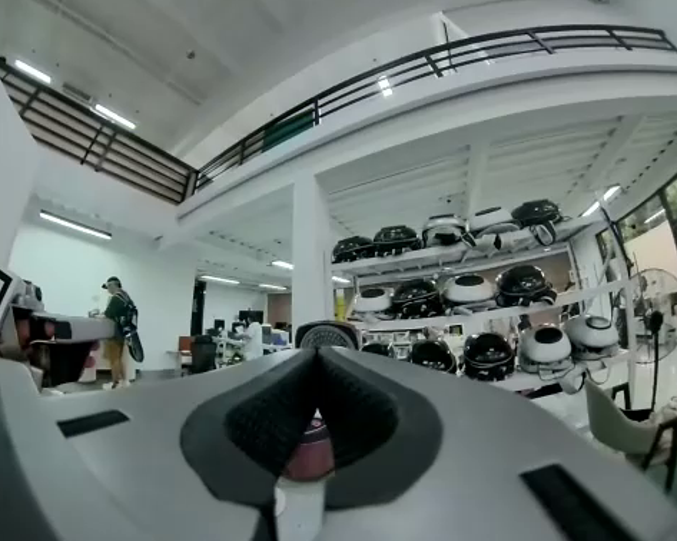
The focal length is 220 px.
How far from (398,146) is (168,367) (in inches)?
208.55

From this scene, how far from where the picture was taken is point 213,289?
589.0cm

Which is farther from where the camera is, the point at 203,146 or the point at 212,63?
the point at 203,146

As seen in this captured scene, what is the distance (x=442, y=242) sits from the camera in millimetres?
1303

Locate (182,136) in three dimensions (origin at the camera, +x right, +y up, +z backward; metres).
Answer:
(-3.602, 3.044, -3.683)

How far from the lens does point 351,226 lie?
3.523m

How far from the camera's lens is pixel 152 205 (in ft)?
8.289

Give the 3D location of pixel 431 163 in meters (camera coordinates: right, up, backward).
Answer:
(0.994, 1.084, -2.024)

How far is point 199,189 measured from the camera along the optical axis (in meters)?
3.073

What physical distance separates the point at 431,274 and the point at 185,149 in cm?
545.7

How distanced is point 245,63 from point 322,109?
2108mm

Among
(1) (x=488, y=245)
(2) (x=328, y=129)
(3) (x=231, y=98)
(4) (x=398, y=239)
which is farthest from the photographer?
(3) (x=231, y=98)

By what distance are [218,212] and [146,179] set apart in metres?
1.631

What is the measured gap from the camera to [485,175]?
217.2 cm

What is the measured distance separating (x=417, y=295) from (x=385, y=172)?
143.3cm

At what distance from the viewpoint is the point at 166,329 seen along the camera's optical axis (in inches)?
142.79

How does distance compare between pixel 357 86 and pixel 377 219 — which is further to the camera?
pixel 377 219

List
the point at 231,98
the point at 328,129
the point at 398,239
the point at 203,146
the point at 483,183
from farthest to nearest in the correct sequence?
the point at 203,146
the point at 231,98
the point at 483,183
the point at 328,129
the point at 398,239

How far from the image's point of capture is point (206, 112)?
3.269 m

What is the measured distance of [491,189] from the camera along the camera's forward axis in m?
2.461

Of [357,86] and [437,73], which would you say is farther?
[357,86]

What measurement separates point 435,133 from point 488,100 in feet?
1.644

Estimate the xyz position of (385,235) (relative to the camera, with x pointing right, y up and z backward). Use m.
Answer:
(0.320, 0.231, -1.436)
